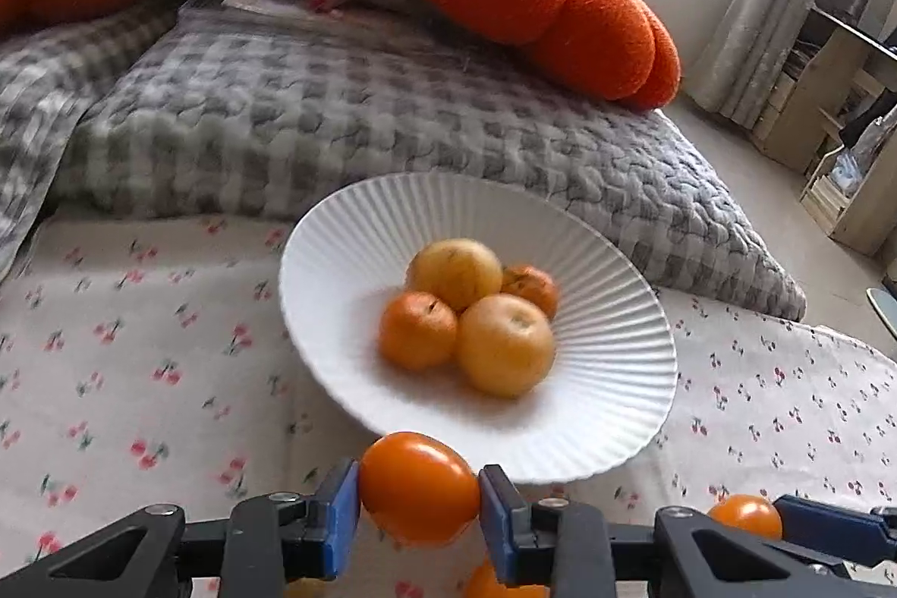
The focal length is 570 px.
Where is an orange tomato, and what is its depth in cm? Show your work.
Position in the image: (415, 485)
Edge pixels: (419, 433), (419, 546)
Size in the image = 546 - 433 = 113 px
True size: about 3.0 cm
Distance = focal length * true size / size in the image = 570 * 3.0 / 113 = 15.1 cm
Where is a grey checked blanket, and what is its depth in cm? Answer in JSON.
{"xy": [360, 129], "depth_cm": 33.5}
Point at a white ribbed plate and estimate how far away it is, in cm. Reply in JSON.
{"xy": [586, 431], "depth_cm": 25.6}
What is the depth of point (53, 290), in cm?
26.8
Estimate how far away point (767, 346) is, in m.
0.390
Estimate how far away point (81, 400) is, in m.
0.235
